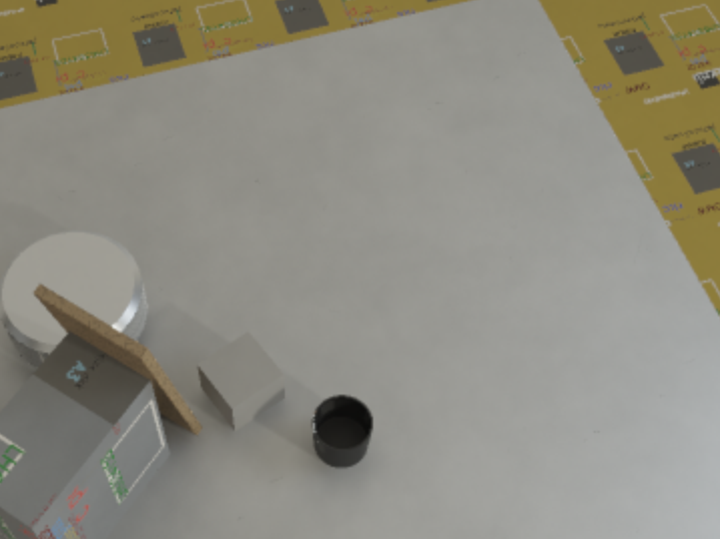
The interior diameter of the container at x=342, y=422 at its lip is 31 mm.
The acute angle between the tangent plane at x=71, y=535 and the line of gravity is 0 deg.
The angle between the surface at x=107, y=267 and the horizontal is 0 deg.
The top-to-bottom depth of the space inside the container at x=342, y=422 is 24 mm.
